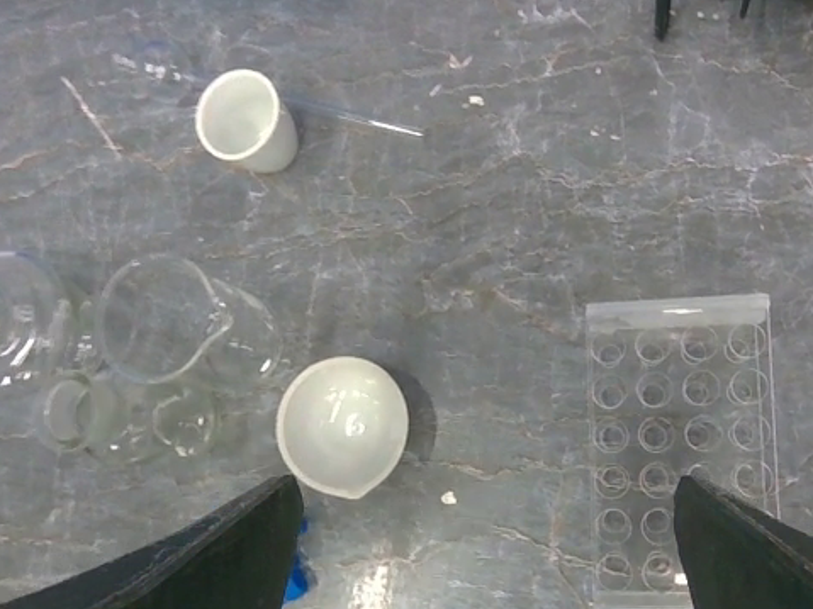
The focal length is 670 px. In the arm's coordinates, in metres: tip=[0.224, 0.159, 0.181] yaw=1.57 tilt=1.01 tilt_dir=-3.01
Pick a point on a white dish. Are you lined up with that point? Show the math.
White dish: pixel (340, 426)
Where the gripper would land if lowered vertically: (562, 488)
Error right in the image ≈ -0.105 m
Error up in the image ≈ 0.030 m
Image right, in the arm's axes = (cos(yaw), sin(yaw)) = (cos(1.57), sin(1.57)) = (0.001, 1.000)
Image up, in the arm's axes = (-sin(yaw), cos(yaw)) = (-1.000, 0.001)
Move = error right * image right + error up * image up = -0.105 * (0.001, 1.000) + 0.030 * (-1.000, 0.001) = (-0.030, -0.105) m
Target = tip + move = (0.224, 0.159) + (-0.030, -0.105) = (0.194, 0.054) m
Distance to move = sqrt((-0.030)^2 + (-0.105)^2) = 0.109 m
Lined up (within 0.02 m)? 0.109 >= 0.02, so no
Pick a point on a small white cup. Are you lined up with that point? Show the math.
Small white cup: pixel (246, 129)
Where the gripper would land if lowered vertically: (562, 488)
Error right in the image ≈ -0.155 m
Error up in the image ≈ 0.183 m
Image right, in the arm's axes = (cos(yaw), sin(yaw)) = (cos(1.57), sin(1.57)) = (0.001, 1.000)
Image up, in the arm's axes = (-sin(yaw), cos(yaw)) = (-1.000, 0.001)
Move = error right * image right + error up * image up = -0.155 * (0.001, 1.000) + 0.183 * (-1.000, 0.001) = (-0.183, -0.155) m
Target = tip + move = (0.224, 0.159) + (-0.183, -0.155) = (0.041, 0.004) m
Distance to move = sqrt((-0.183)^2 + (-0.155)^2) = 0.240 m
Lined up (within 0.02 m)? 0.240 >= 0.02, so no
